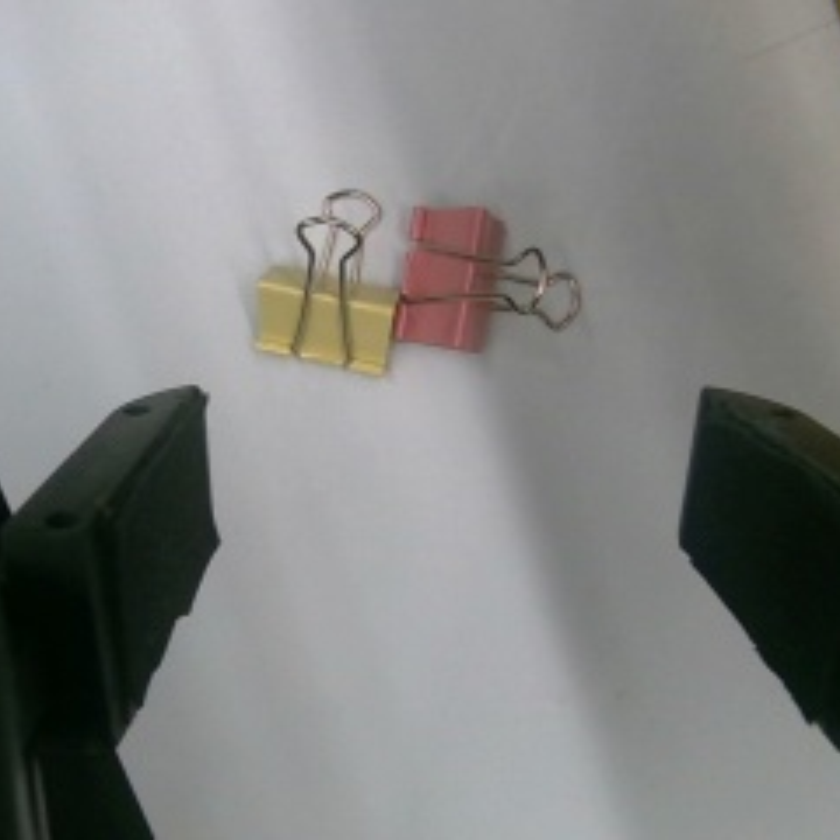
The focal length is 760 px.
Query: Let me know the depth of the red clip at x=456, y=236. No need to be exact.
Result: approximately 9 in
Query: Let me know the depth of the pale yellow binder clip at x=323, y=313. No need to be exact.
Result: approximately 9 in
Query: Not the pixel distance, the real one: how far is the red clip at x=456, y=236 from the pale yellow binder clip at x=323, y=313? No need to be exact.
Result: approximately 2 in
Query: Can the hand, opened 2 in, get around the red clip at x=456, y=236?
Result: yes
